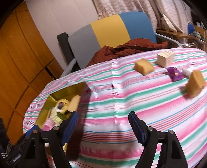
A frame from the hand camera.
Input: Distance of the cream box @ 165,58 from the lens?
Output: I'd say 0.218m.
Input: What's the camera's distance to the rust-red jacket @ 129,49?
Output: It's 0.491m away.
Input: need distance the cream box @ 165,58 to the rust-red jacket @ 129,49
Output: Around 0.326m, point to point.
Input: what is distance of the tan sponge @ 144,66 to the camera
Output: Estimated at 0.253m.
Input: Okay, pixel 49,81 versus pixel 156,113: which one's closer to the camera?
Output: Pixel 156,113.
